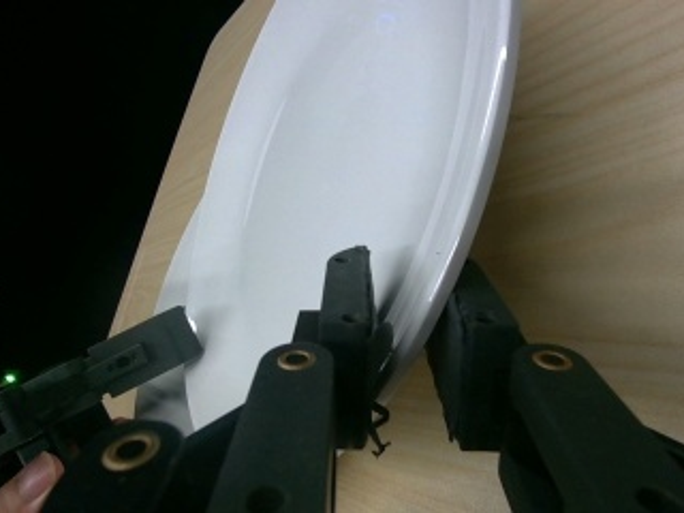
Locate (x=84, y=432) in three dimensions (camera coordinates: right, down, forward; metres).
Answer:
(-0.118, 0.081, 0.216)

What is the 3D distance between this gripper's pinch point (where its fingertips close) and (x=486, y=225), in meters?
0.045

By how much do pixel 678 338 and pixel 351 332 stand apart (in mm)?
68

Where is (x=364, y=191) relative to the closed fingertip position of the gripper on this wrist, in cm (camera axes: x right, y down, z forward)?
(-0.5, -3.0, 5.7)

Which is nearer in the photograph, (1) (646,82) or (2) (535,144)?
(1) (646,82)

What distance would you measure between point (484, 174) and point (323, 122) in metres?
0.142

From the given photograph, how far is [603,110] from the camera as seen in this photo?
12.1 centimetres

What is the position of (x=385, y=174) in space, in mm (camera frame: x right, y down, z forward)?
(15, -29, 161)

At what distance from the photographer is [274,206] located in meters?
0.221

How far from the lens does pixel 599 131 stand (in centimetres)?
12.0

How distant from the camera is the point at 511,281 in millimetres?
126

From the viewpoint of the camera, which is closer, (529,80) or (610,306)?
(610,306)

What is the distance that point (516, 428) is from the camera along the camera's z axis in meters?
0.071

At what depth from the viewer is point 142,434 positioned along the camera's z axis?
61 mm

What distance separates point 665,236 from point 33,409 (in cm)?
21.4

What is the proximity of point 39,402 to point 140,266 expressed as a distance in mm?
302

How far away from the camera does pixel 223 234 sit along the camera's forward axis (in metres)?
0.245

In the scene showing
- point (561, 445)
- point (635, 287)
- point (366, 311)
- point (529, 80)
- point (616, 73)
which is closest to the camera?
point (561, 445)

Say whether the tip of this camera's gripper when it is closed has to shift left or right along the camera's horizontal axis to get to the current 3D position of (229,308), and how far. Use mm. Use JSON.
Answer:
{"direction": "left", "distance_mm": 64}

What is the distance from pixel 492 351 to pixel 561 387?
0.039 ft

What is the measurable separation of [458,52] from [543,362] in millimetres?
90

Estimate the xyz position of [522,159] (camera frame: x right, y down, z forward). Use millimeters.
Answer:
(54, -29, 137)

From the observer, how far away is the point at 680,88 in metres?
0.106

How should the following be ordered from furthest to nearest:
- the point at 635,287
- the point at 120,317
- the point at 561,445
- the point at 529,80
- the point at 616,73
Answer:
the point at 120,317 → the point at 529,80 → the point at 616,73 → the point at 635,287 → the point at 561,445

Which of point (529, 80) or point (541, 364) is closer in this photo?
point (541, 364)

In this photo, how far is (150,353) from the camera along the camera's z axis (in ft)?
0.644

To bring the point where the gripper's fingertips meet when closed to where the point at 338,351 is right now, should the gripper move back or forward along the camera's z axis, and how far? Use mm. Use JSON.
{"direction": "back", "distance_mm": 37}
